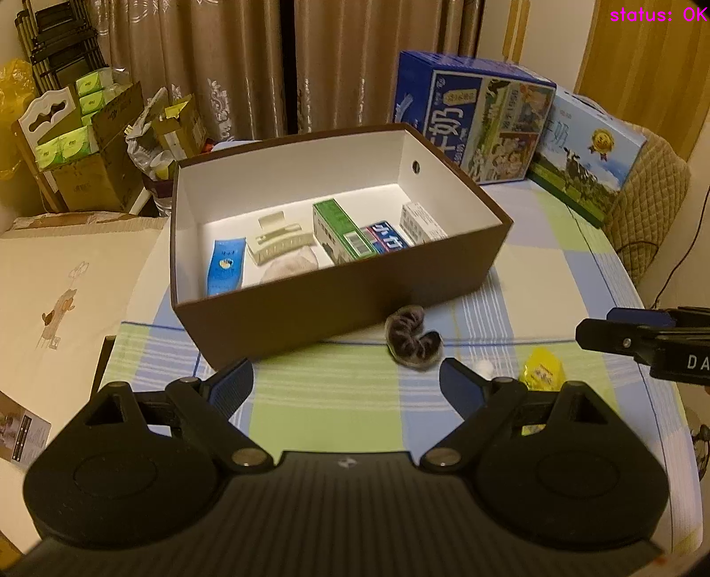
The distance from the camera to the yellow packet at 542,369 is three hundred thirteen millimetres.
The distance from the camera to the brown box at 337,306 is three hundred eleven millimetres.
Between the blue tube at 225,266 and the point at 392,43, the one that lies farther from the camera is the point at 392,43.
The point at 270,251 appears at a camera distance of four hundred fourteen millimetres.
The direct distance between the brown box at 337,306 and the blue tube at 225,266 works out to one hundred seventy-seven millimetres.
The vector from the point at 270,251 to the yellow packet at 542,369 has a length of three hundred fifty-eight millimetres.
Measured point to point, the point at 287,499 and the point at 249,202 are four hundred sixty-seven millimetres apart.
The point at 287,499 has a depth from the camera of forty-eight millimetres.
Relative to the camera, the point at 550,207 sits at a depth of five hundred forty-nine millimetres.
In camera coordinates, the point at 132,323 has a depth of three hundred fifty-one millimetres.
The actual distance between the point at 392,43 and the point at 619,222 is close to one thousand one hundred sixty millimetres.
